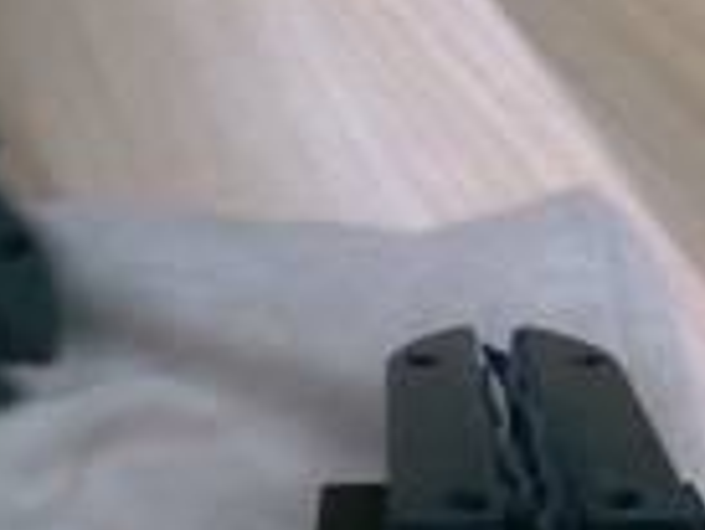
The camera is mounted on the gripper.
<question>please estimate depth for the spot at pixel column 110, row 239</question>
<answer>About 110 mm.</answer>
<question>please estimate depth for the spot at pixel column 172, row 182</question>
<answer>About 148 mm.</answer>
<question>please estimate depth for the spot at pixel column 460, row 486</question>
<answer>About 73 mm.</answer>
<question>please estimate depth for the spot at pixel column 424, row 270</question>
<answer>About 112 mm.</answer>
